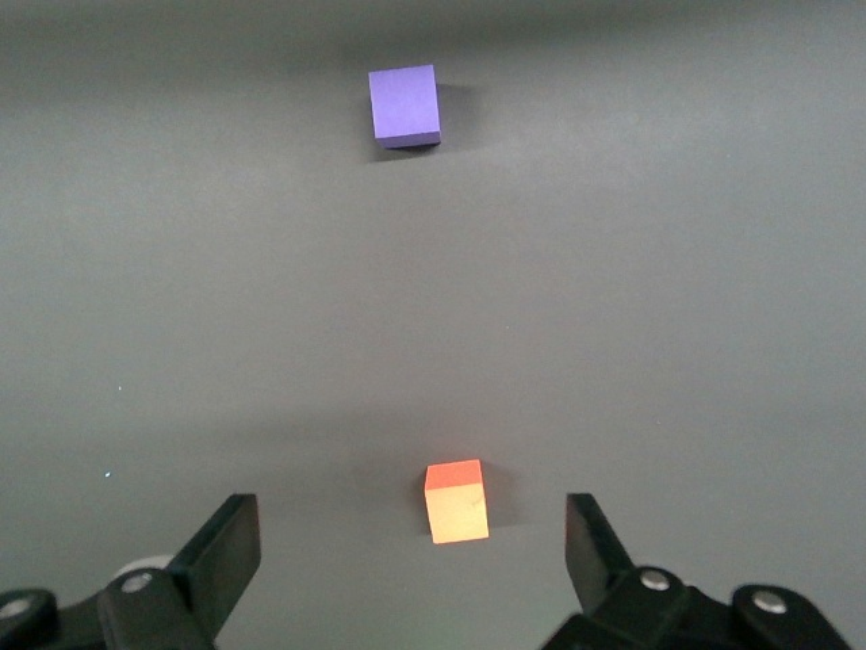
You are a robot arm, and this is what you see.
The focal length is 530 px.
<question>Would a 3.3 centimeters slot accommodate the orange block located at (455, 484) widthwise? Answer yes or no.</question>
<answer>no</answer>
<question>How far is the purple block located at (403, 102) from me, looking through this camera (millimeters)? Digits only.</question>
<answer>492</answer>
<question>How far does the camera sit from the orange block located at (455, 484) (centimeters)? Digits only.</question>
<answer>56.3</answer>
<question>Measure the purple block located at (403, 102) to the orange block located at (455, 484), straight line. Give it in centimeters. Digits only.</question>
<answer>39.1</answer>
